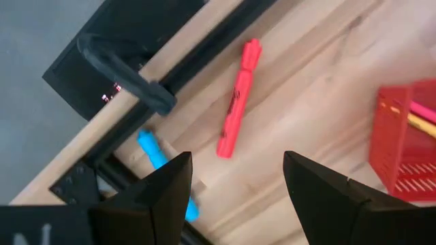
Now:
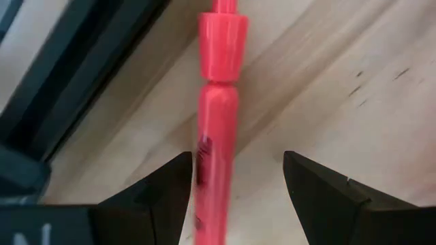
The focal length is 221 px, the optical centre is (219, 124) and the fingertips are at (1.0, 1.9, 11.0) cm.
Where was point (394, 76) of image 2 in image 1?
[325, 80]
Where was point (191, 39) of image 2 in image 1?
[237, 56]
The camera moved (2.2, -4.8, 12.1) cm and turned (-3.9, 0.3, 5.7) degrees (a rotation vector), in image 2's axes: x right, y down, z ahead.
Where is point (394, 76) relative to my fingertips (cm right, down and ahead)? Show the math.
Same point in image 1: (325, 80)
Lens distortion: small
Without the rotation = (325, 80) rotated by (3.9, -0.3, -5.7) degrees = (320, 54)
Shift in x = 320 − 394 = -74 px
Pixels from centre = 320 − 219 = 101 px
Depth = (focal length × move right − pixels from centre × move ahead) / shift = (221 × 2.2 − 101 × 12.1) / (-74) = (486.2 − 1222.1) / (-74) = -735.9 / (-74) = 9.9 cm
Right of the camera = (x − centre x) × depth / focal length = (394 − 219) × 9.9 / 221 = 7.8 cm
Down from the camera = (y − centre y) × depth / focal length = (76 − 124) × 9.9 / 221 = -2.2 cm
Offset = (right, down, depth) − fingertips = (7.8, -2.2, 9.9) − (1.0, 1.9, 11.0) = (6.8, -4.1, -1.1) cm
Between the fingers? no
